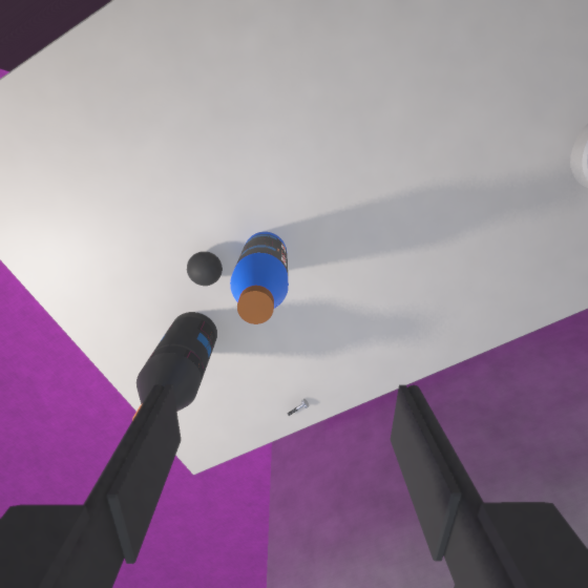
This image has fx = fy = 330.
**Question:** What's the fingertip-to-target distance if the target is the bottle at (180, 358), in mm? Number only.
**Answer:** 275

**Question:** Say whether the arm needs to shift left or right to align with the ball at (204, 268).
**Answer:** left

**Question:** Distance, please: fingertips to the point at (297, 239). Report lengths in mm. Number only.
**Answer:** 331

